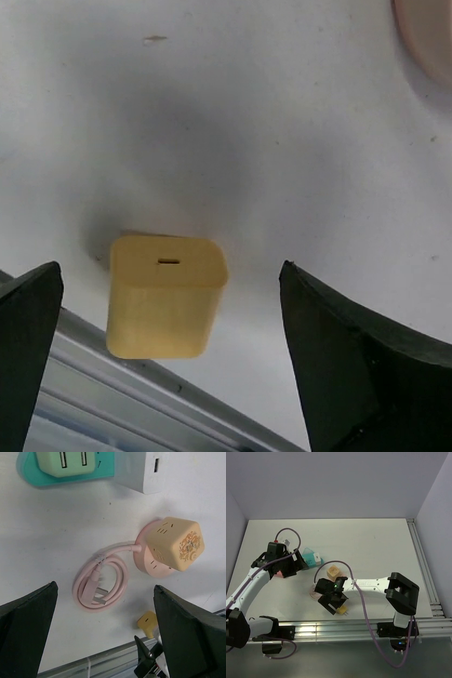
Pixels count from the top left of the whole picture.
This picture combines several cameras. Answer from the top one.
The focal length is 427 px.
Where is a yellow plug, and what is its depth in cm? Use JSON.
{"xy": [166, 298], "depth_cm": 14.9}
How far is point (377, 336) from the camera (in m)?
0.082
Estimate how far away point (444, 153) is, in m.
0.149
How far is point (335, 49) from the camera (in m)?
0.125
